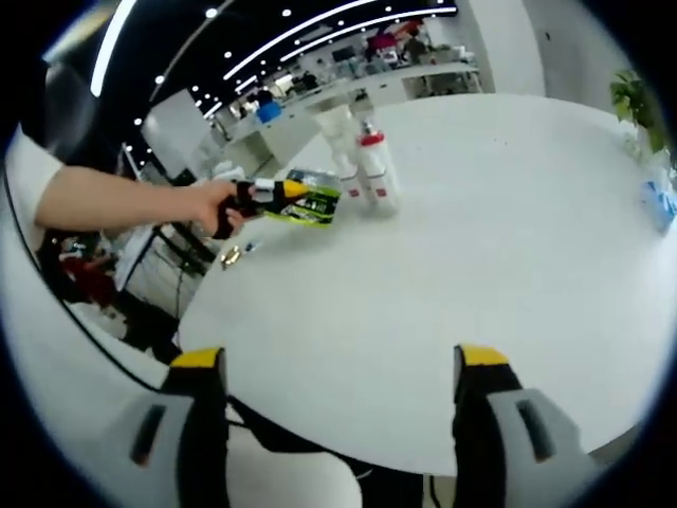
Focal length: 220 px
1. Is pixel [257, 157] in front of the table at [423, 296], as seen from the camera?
No.
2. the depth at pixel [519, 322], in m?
Roughly 0.17 metres.
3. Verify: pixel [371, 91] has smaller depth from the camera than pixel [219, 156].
Yes.
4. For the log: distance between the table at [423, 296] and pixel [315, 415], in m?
Roughly 0.18 metres.
